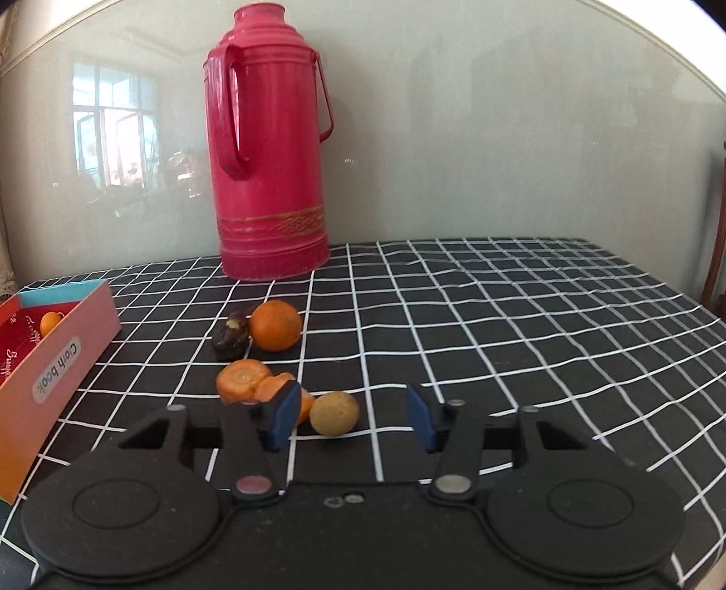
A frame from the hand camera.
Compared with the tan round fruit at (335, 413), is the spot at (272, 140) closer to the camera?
no
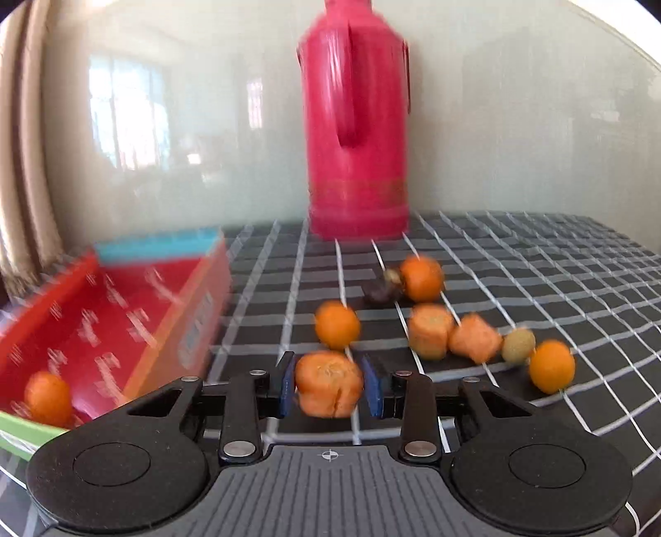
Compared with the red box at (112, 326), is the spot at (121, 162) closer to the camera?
no
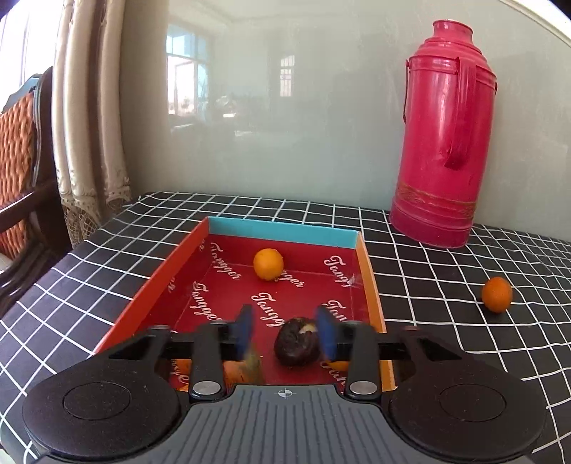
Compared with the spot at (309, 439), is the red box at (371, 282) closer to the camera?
no
